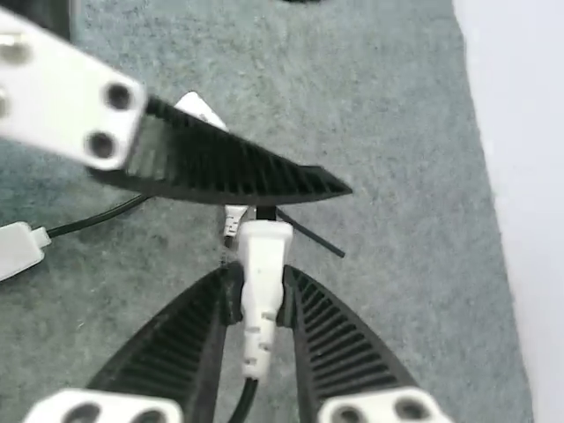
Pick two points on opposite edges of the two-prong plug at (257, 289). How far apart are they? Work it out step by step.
Real size ≈ 4.8 cm
Edges: (247, 377), (266, 220)
Size in pixels = √((266 - 247)² + (377 - 220)²) = 158 px
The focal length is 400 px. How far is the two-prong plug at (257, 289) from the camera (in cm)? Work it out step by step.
Distance = focal length × real size / size in pixels = 400 × 4.8 / 158 = 12.2 cm
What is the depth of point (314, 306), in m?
0.110
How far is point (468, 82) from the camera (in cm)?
48.1
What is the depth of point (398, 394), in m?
0.076
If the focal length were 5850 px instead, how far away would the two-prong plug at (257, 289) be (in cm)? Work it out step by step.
Distance = focal length × real size / size in pixels = 5850 × 4.8 / 158 = 177.7 cm
